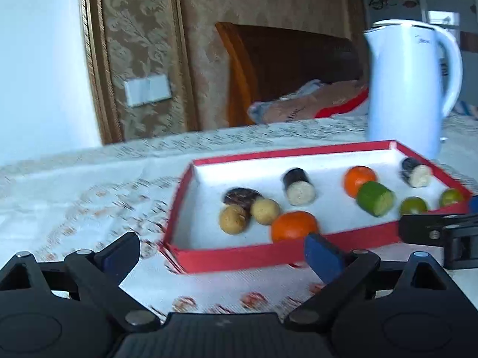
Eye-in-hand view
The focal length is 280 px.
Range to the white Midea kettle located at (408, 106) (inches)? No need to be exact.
Around 15 inches.
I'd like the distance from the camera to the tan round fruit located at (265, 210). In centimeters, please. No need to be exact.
It's 27 centimeters away.
